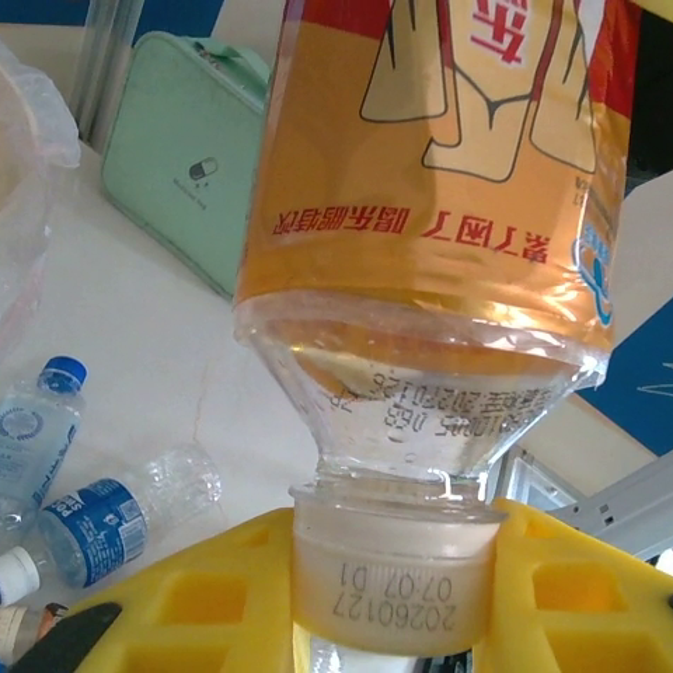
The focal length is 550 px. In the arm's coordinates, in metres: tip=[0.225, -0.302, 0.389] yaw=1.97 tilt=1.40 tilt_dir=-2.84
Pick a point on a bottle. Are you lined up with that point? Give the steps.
Bottle: pixel (94, 529)
Spot straight below the gripper: (392, 540)
Offset right in the picture ≈ -0.049 m
Offset up in the picture ≈ 0.161 m
Picture right, in the arm's axes = (cos(yaw), sin(yaw)) = (cos(1.97), sin(1.97)) = (-0.389, 0.921)
Picture up, in the arm's axes = (-sin(yaw), cos(yaw)) = (-0.921, -0.389)
Move = offset right · picture right + offset up · picture up = -0.049 · (-0.389, 0.921) + 0.161 · (-0.921, -0.389) = (-0.129, -0.108) m
Target = tip + move = (0.225, -0.302) + (-0.129, -0.108) = (0.096, -0.410) m
Length of the move = √((-0.129)² + (-0.108)²) = 0.168 m
Lined up (within 0.02 m)? 0.168 ≥ 0.02, so no
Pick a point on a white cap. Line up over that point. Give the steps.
White cap: pixel (10, 575)
Spot straight below the gripper: (392, 540)
Offset right in the picture ≈ -0.083 m
Offset up in the picture ≈ 0.127 m, ignoring height (the point only appears below the landing spot because of the viewpoint)
Picture right, in the arm's axes = (cos(yaw), sin(yaw)) = (cos(1.97), sin(1.97)) = (-0.389, 0.921)
Picture up, in the arm's axes = (-sin(yaw), cos(yaw)) = (-0.921, -0.389)
Move = offset right · picture right + offset up · picture up = -0.083 · (-0.389, 0.921) + 0.127 · (-0.921, -0.389) = (-0.085, -0.126) m
Target = tip + move = (0.225, -0.302) + (-0.085, -0.126) = (0.140, -0.428) m
Length of the move = √((-0.085)² + (-0.126)²) = 0.152 m
Lined up before the move (within 0.02 m)? 0.152 ≥ 0.02, so no
